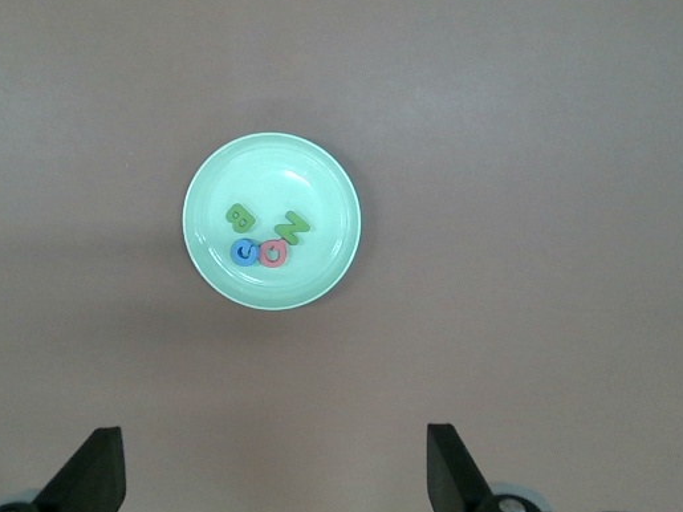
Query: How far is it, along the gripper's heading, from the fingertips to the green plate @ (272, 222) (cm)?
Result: 43.2 centimeters
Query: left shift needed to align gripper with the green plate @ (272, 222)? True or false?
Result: true
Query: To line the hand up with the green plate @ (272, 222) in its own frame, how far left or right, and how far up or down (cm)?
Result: 2.7 centimeters to the left and 3.9 centimeters up
